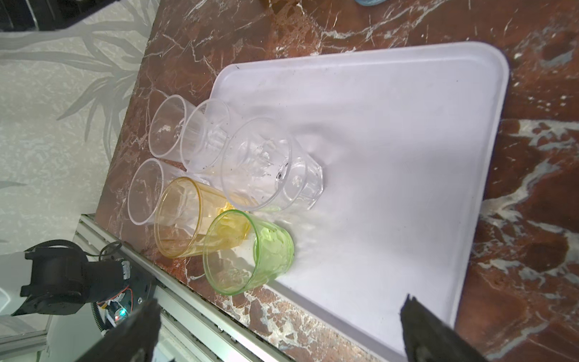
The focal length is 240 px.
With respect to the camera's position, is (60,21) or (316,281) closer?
(60,21)

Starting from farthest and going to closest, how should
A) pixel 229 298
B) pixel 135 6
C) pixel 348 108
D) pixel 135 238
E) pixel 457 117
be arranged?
pixel 135 6 > pixel 135 238 > pixel 229 298 > pixel 348 108 > pixel 457 117

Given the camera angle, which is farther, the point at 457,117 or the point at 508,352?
the point at 457,117

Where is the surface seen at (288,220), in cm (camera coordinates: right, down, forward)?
(-0.3, 4.5, 29.5)

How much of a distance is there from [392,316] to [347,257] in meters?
0.059

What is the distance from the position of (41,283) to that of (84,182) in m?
0.404

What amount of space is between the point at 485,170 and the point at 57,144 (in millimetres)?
832

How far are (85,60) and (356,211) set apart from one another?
76.4 cm

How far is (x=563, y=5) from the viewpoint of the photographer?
20.5 cm

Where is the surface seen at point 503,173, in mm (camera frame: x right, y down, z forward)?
(172, -6, 204)

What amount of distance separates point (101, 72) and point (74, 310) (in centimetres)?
56.3

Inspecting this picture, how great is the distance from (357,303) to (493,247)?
0.392 feet

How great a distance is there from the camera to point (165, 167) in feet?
1.027

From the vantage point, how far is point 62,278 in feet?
1.101

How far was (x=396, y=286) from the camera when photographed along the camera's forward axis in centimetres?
22.5

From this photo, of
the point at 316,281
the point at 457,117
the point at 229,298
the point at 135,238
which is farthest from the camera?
the point at 135,238

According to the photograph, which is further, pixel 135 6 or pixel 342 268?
pixel 135 6

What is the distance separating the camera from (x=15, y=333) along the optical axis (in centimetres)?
56.5

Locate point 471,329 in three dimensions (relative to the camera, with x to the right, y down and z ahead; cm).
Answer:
(13.9, 10.6, 19.7)

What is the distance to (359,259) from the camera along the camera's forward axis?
245mm

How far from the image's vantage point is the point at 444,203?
0.716ft

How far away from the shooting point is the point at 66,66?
569 millimetres
